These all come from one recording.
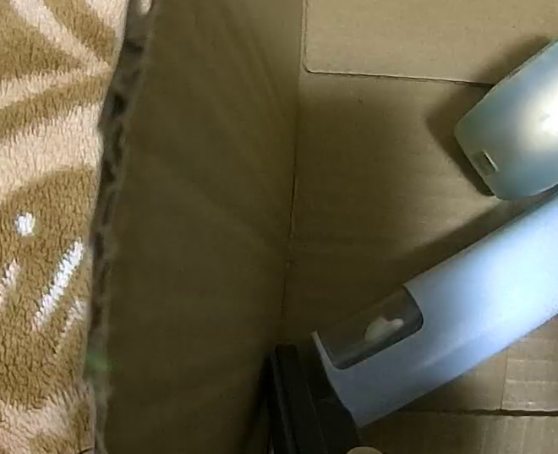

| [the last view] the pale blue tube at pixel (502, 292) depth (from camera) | 115 millimetres |
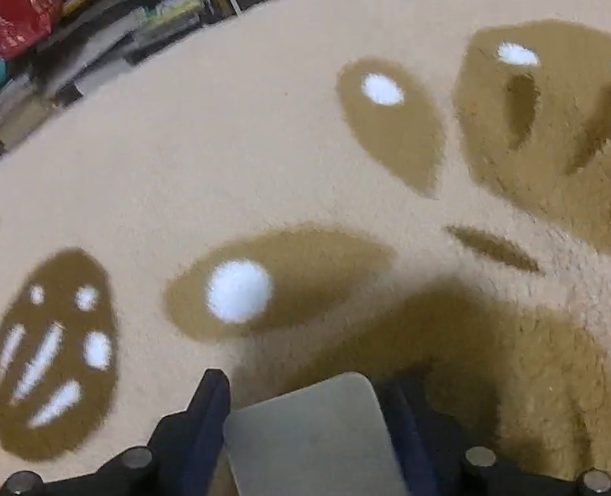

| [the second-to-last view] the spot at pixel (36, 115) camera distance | 185 millimetres |
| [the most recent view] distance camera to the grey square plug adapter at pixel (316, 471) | 94 millimetres |
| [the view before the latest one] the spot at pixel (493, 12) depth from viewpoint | 154 millimetres |
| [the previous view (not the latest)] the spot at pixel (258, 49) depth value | 96 millimetres |
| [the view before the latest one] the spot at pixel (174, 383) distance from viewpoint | 63 millimetres |
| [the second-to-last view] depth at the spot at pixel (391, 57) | 154 millimetres |
